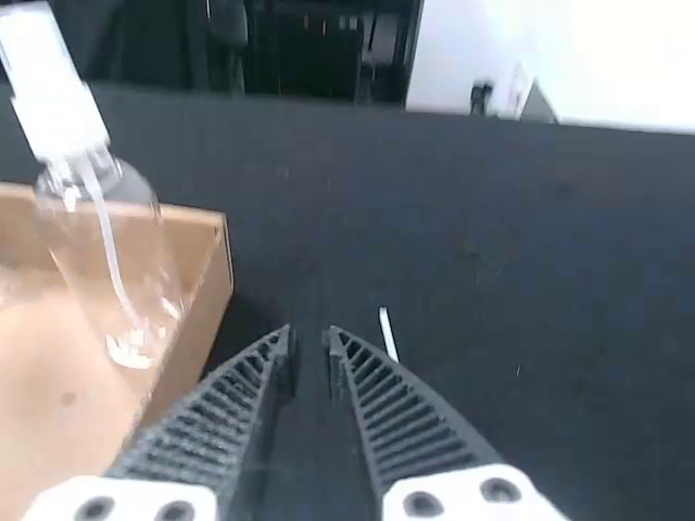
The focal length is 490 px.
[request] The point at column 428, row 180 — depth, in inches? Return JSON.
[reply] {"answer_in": 12.8}
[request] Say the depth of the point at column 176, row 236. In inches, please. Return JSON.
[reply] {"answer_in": 9.7}
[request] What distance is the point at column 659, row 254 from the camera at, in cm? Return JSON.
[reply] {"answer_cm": 29.0}
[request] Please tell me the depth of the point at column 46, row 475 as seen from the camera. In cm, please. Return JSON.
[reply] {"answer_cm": 19.0}
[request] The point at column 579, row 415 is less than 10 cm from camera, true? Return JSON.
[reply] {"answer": false}
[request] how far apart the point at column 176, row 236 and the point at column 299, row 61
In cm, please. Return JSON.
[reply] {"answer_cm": 136.6}
